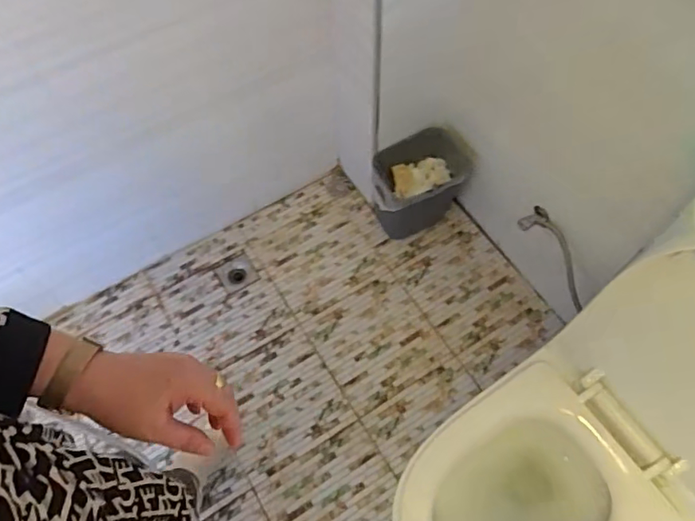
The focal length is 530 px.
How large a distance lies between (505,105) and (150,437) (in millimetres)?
1158

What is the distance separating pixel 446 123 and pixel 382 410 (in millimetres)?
746

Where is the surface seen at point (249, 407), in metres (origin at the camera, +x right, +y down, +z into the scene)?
(-0.245, 0.369, 1.339)

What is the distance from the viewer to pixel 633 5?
1.068 metres

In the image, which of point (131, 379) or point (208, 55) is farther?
point (208, 55)

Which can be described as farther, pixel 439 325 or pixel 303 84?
pixel 439 325

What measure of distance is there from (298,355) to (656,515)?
2.770 feet

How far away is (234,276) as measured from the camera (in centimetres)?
152.8

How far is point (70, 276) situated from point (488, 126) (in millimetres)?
1137

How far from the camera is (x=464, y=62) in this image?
1234 millimetres

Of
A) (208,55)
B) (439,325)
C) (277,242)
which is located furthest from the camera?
(277,242)

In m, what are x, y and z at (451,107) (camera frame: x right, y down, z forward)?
(0.261, -0.385, 1.339)

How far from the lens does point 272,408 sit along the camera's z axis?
4.385ft

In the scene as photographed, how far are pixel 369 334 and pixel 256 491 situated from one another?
0.465 meters

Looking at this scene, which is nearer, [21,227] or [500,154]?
[21,227]

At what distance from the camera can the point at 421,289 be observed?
1.470 m

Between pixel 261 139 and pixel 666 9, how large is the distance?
3.103 ft

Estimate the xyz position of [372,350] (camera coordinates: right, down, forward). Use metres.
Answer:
(0.065, 0.235, 1.386)

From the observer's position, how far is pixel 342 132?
1424 millimetres

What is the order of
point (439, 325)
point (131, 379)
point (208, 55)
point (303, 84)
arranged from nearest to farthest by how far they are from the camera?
point (131, 379)
point (208, 55)
point (303, 84)
point (439, 325)

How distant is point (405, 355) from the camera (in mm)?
1390

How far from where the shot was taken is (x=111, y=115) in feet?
3.705

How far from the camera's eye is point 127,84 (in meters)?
1.094
